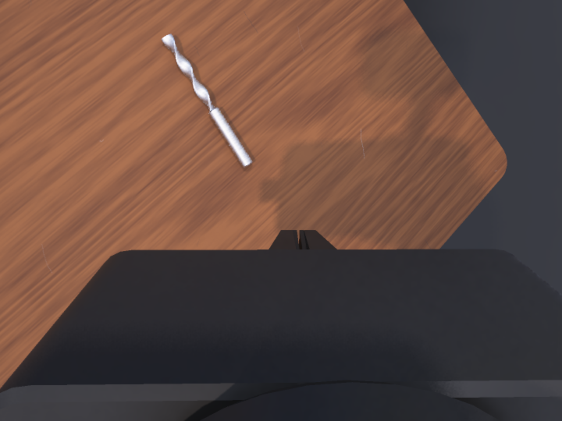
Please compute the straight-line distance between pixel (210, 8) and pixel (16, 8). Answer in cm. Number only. 11.0
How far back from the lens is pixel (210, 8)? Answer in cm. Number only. 23.4
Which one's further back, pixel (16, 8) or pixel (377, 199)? pixel (377, 199)
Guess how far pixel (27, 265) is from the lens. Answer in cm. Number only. 20.9
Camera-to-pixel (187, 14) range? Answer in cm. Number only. 23.0
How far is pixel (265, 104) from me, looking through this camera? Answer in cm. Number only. 24.7
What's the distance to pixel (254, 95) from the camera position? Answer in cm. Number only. 24.5
